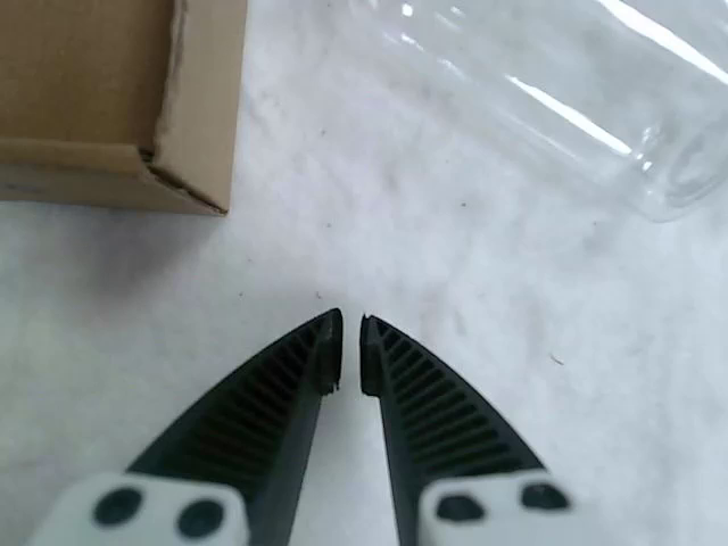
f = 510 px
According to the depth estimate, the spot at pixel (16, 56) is 162 millimetres from the camera.
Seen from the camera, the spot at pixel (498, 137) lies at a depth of 191 millimetres.
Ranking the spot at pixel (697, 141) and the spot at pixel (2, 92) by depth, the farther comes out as the spot at pixel (697, 141).
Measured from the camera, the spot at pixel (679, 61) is 196 millimetres away.
